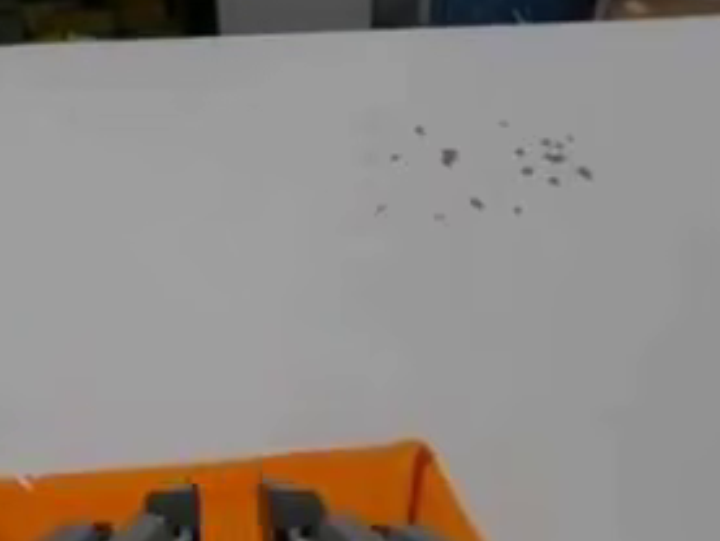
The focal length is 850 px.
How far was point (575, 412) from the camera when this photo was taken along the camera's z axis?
365 mm

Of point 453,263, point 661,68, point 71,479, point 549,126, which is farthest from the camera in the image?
point 661,68

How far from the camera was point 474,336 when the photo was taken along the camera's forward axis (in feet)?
1.292

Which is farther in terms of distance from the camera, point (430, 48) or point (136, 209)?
point (430, 48)

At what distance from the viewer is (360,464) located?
33.0 cm

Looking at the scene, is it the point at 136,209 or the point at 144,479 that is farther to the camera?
the point at 136,209

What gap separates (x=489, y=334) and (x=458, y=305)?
2.2 cm

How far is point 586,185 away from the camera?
18.71 inches

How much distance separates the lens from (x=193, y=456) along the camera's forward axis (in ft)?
1.114

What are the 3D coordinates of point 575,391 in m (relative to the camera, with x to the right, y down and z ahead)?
(0.086, 0.050, 0.374)

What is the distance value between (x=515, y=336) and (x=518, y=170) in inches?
4.83

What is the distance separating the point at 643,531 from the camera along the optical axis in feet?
1.072

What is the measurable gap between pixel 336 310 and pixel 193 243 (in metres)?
0.088

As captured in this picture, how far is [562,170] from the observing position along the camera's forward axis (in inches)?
19.07

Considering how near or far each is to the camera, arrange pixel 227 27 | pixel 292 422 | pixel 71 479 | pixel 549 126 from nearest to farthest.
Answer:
pixel 71 479
pixel 292 422
pixel 549 126
pixel 227 27

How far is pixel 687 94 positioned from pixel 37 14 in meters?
1.685

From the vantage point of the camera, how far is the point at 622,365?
15.17 inches

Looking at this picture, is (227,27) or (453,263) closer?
(453,263)

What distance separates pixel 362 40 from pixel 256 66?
2.97 inches

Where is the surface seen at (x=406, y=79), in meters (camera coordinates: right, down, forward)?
(0.026, -0.119, 0.555)

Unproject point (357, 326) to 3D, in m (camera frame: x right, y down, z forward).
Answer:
(-0.003, 0.026, 0.397)

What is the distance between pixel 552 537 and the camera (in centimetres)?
32.3

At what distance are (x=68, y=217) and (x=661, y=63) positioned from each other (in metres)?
0.369
